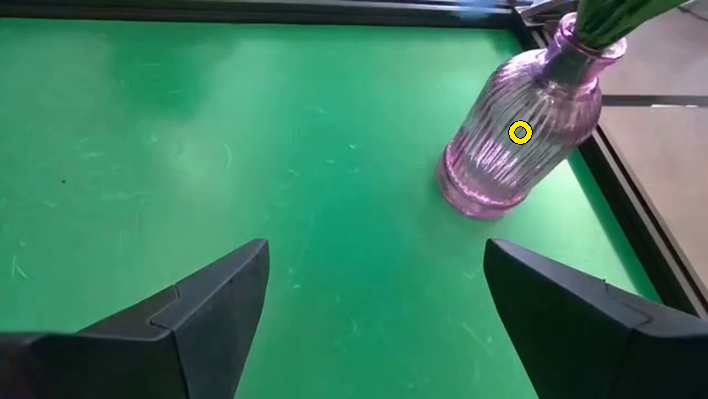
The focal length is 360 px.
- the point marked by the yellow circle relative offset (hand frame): Right: 7.7 cm, then up: 2.1 cm, then forward: 9.1 cm
